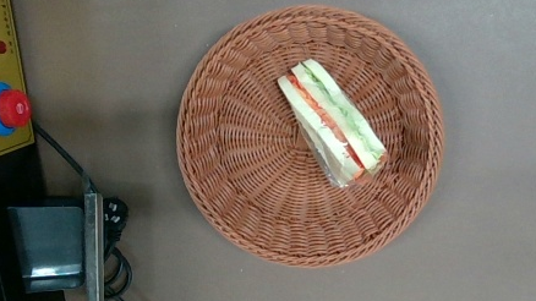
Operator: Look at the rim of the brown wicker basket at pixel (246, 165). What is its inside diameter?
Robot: 272 millimeters
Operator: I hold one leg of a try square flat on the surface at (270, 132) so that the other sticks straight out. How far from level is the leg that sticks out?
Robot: 87°
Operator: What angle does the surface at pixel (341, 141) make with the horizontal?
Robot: 37°
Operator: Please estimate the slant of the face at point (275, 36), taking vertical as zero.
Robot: 31°
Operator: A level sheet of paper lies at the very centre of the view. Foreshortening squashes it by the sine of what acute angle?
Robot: 76°
